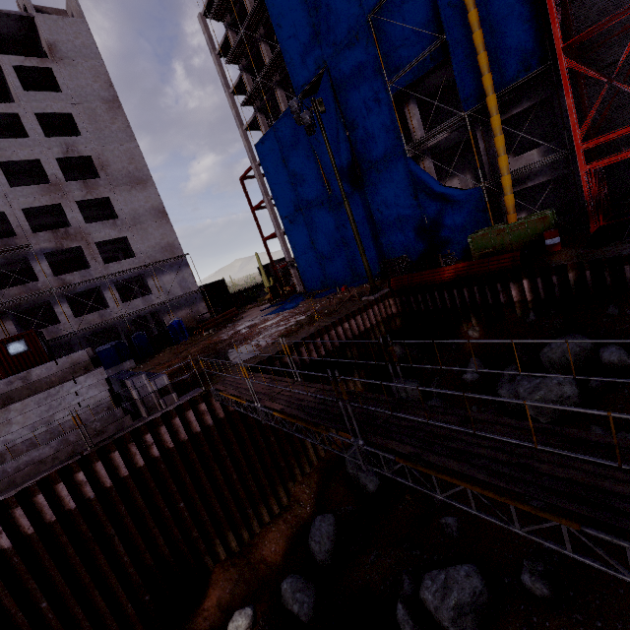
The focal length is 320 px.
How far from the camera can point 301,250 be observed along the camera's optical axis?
108 feet

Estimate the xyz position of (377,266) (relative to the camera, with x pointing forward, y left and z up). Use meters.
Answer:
(26.06, -5.17, 4.03)

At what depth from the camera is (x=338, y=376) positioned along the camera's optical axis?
17.5 feet

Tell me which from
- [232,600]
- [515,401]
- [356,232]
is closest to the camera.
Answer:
[515,401]

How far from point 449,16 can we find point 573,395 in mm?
19327

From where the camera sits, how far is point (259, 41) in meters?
28.7

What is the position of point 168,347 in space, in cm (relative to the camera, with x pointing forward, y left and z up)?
(2841, 1318, -297)

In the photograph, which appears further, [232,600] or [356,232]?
[356,232]

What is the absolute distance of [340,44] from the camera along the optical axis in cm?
2136

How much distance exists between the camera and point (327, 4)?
21.0 m

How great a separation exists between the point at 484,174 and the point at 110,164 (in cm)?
3408

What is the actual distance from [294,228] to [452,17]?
770 inches

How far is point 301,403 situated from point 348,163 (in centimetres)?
2143

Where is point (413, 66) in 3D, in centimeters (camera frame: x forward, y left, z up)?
(1898, -596, 1498)

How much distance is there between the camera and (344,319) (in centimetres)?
1641

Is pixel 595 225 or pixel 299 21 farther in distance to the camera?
pixel 299 21

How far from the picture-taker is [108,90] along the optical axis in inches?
1246

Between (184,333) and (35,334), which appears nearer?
(35,334)

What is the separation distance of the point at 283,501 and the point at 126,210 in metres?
31.5

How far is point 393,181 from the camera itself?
22188 millimetres

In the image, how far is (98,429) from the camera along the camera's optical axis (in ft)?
34.5

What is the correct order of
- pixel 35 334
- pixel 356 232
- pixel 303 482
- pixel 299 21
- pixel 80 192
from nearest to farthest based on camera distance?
pixel 303 482
pixel 356 232
pixel 35 334
pixel 299 21
pixel 80 192

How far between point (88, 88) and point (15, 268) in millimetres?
18955
